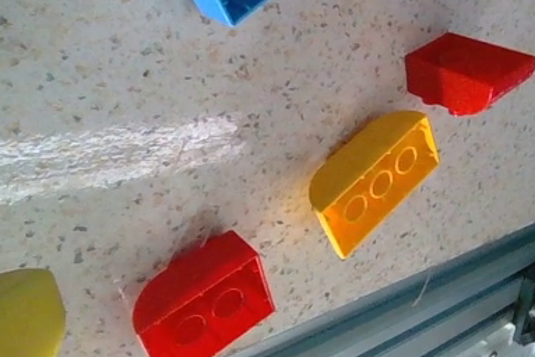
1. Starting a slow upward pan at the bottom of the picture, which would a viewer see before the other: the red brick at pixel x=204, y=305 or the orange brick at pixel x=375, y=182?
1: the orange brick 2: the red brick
2
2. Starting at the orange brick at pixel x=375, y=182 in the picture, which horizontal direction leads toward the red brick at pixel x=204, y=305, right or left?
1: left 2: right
1
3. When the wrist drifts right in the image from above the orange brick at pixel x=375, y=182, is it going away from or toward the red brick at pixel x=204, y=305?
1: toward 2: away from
2
